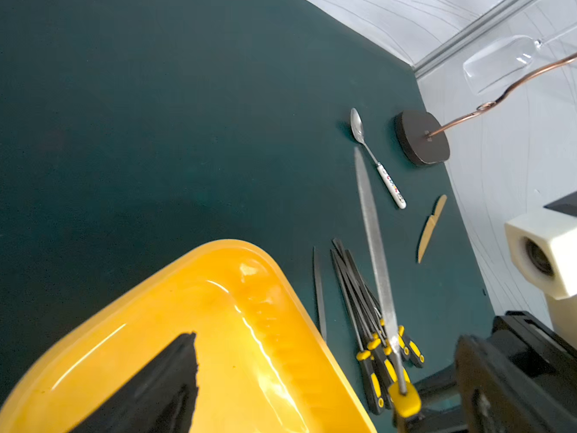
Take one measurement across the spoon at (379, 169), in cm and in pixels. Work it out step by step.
Physical size ≈ 16.8 cm
Edges: (350, 115), (400, 208)
Size in the image = sqrt((400 - 350)^2 + (208 - 115)^2) = 106 px
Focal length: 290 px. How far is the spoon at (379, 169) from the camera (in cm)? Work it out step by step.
Depth = focal length * physical size / size in the image = 290 * 16.8 / 106 = 46.0 cm
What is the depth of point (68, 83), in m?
0.223
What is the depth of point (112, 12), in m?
0.264
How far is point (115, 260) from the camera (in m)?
0.208
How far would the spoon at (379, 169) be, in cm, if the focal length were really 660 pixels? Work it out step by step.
Depth = focal length * physical size / size in the image = 660 * 16.8 / 106 = 104.6 cm
